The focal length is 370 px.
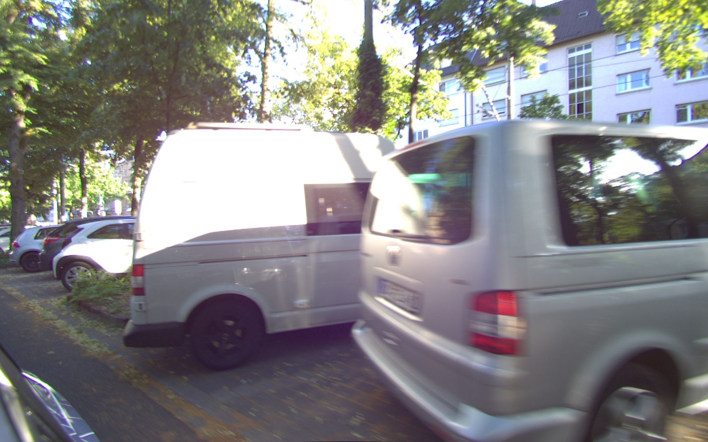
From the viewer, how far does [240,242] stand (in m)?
3.64

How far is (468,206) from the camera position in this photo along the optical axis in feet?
5.75

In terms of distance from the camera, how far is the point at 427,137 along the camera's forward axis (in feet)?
7.48

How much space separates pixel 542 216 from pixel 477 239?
0.95 ft

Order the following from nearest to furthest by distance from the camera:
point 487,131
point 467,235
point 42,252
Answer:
point 467,235 < point 487,131 < point 42,252

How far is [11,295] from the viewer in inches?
317

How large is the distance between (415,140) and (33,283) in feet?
37.7

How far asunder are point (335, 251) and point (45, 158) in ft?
100

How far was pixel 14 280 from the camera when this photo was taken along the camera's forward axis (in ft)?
33.8

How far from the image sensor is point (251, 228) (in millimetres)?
3713

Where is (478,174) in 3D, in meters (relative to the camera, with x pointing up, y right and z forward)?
(0.22, 0.64, 1.82)

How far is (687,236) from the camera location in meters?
1.88

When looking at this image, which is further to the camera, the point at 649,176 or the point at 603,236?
the point at 649,176

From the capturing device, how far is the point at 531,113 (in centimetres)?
175

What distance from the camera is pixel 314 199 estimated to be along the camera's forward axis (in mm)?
3884

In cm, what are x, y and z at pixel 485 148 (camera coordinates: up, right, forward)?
(33, 66, 176)

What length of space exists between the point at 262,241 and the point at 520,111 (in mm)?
2672

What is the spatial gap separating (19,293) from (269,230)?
804 centimetres

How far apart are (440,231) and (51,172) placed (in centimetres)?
2958

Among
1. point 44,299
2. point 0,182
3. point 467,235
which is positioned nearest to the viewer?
point 467,235

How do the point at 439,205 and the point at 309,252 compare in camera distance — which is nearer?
the point at 439,205

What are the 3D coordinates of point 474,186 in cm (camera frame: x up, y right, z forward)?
(16, 61, 179)

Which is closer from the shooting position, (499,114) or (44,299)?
(499,114)
